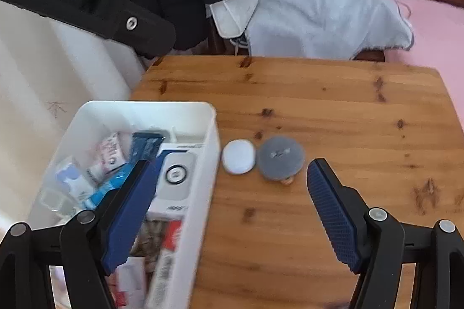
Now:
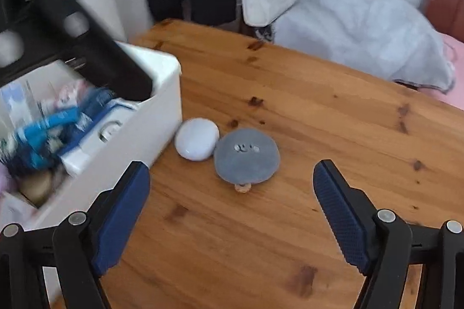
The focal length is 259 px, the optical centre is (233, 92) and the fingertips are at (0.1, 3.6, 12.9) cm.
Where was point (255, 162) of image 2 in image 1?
[290, 159]
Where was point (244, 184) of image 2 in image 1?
[288, 177]
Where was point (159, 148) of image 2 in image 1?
[214, 173]
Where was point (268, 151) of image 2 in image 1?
[295, 149]
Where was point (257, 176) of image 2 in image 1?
[295, 169]
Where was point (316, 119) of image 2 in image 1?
[316, 112]
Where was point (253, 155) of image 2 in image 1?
[287, 156]
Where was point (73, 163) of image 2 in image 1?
[158, 209]
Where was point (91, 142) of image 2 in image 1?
[163, 188]
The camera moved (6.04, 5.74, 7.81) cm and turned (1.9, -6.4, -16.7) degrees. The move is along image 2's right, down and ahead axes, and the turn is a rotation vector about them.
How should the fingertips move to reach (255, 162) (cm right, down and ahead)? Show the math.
Match in image 1: (290, 159)
Lens distortion: small
Without the rotation = (290, 159) rotated by (-1.9, 6.4, 16.7) degrees = (297, 189)
Parallax in x = 297 - 255 = 42 px
Pixels from centre = 297 - 233 = 64 px
Depth = (focal length · move right - pixels from centre · move ahead) / parallax = (259 · 6.04 - 64 · 7.81) / 42 = (1564.36 - 499.84) / 42 = 1064.52 / 42 = 25.3 cm
Right of the camera ≈ 2.2 cm
Down from the camera ≈ 7.0 cm
From the fingertips = (right, down, depth) - fingertips = (2.2, 7.0, 25.3) - (0.1, 3.6, 12.9) = (2.1, 3.4, 12.4) cm
Would the fingertips close on that exact spot? no
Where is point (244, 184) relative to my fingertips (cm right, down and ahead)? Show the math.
Match in image 1: (288, 177)
Lens distortion: small
Without the rotation = (288, 177) rotated by (-1.9, 6.4, 16.7) degrees = (290, 206)
Parallax in x = 290 - 244 = 46 px
Pixels from centre = 290 - 233 = 57 px
Depth = (focal length · move right - pixels from centre · move ahead) / parallax = (259 · 6.04 - 57 · 7.81) / 46 = (1564.36 - 445.17) / 46 = 1119.19 / 46 = 24.3 cm
Right of the camera ≈ 1.0 cm
Down from the camera ≈ 9.0 cm
From the fingertips = (right, down, depth) - fingertips = (1.0, 9.0, 24.3) - (0.1, 3.6, 12.9) = (0.9, 5.4, 11.4) cm
Would the fingertips close on that exact spot? no
